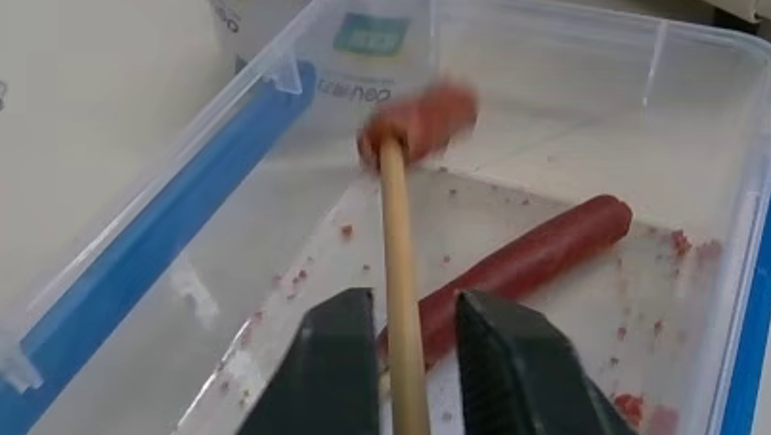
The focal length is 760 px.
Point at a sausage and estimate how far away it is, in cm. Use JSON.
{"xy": [586, 228], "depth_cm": 22.6}
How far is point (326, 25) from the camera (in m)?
0.261
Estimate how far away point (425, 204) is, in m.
0.255
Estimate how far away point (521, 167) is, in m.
0.264
